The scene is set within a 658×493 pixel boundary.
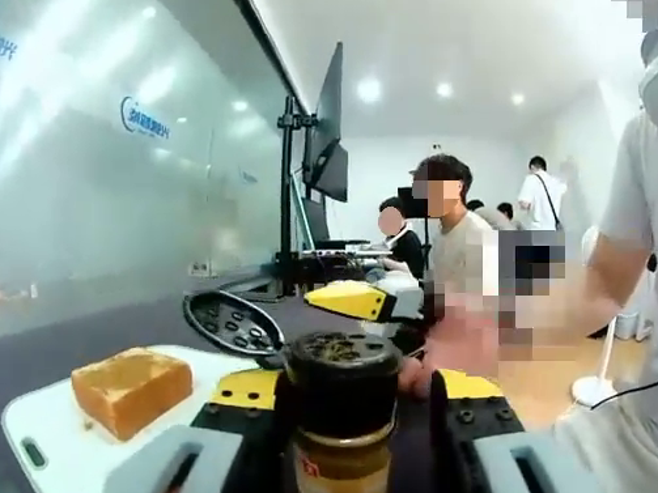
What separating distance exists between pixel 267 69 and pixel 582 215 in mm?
3167

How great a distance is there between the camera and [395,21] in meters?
1.366

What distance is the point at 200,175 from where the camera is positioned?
1019 mm

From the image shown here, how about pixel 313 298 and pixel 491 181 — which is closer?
pixel 313 298

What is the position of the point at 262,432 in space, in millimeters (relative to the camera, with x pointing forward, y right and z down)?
(61, -19, 50)

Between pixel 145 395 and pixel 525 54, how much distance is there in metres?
2.661

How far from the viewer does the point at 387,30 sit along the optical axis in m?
1.479

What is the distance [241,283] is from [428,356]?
4.242 ft

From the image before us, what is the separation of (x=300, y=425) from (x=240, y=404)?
2.1cm

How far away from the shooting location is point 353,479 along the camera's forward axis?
7.0 cm

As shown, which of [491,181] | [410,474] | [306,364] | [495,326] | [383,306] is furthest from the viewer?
[491,181]

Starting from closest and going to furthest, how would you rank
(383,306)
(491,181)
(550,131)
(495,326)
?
(383,306)
(495,326)
(550,131)
(491,181)

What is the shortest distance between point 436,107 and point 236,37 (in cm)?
226.8

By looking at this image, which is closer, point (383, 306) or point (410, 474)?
point (410, 474)

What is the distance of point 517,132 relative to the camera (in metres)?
2.793

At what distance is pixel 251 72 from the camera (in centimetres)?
138.8

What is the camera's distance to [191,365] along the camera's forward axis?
281 millimetres

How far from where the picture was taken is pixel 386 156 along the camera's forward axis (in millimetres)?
3499

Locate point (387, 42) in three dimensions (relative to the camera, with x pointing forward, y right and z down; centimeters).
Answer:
(161.7, 40.0, -152.9)

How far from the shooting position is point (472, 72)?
1.837 meters

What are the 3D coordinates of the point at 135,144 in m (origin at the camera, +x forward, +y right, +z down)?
(0.633, -0.583, -0.302)

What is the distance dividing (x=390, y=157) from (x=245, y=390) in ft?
12.213

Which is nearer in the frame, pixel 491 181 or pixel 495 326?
pixel 495 326
